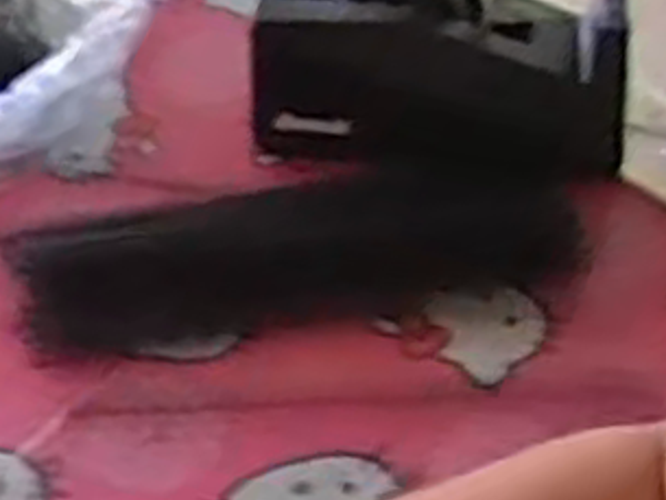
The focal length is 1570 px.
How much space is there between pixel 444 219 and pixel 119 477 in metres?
0.214

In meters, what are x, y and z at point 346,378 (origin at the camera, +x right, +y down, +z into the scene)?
(0.006, 0.061, 0.743)

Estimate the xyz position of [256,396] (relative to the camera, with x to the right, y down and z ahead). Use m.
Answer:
(-0.036, 0.068, 0.735)

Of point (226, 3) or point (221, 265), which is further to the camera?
point (226, 3)

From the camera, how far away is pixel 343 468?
710 mm

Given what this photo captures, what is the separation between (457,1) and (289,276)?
167 mm

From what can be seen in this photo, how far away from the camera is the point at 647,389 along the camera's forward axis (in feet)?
2.496

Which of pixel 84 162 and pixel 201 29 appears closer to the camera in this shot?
pixel 84 162

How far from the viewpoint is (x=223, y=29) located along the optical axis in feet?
3.103

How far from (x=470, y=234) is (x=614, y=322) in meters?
0.082

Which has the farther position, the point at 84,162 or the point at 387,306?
the point at 84,162

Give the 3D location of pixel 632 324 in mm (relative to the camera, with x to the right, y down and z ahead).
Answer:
(146, 36, 779)

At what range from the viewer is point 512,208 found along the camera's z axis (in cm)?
80.5

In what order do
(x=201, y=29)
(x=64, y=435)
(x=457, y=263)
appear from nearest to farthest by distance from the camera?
1. (x=64, y=435)
2. (x=457, y=263)
3. (x=201, y=29)

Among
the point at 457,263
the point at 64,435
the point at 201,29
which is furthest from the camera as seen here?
the point at 201,29

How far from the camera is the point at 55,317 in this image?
0.760 meters

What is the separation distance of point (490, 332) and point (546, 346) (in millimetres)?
28

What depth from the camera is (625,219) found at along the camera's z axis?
2.697ft

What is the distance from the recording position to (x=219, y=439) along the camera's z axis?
28.25 inches

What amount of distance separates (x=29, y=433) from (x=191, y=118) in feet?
0.883

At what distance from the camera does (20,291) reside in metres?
0.768

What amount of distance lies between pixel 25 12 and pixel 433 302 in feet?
0.991

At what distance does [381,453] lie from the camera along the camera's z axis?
71.7 centimetres
